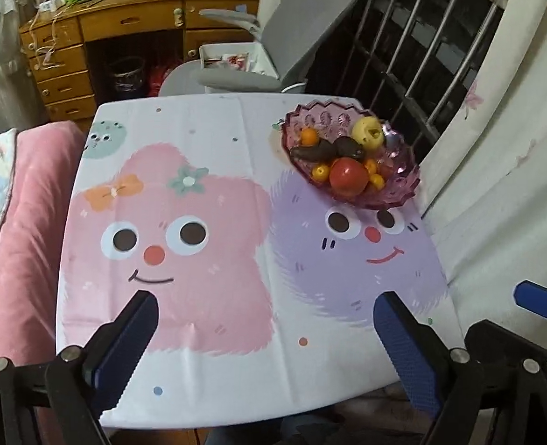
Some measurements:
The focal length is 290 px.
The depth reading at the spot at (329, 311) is 41.2 cm.
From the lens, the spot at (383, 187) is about 51.3 cm away.
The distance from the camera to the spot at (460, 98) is 51.1 cm.
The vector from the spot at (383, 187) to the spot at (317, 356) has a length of 32.5 cm.
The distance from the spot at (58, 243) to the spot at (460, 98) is 103.7 cm.
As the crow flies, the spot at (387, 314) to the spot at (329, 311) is 32.4 cm.
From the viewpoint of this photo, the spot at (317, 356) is 37.4 cm away.
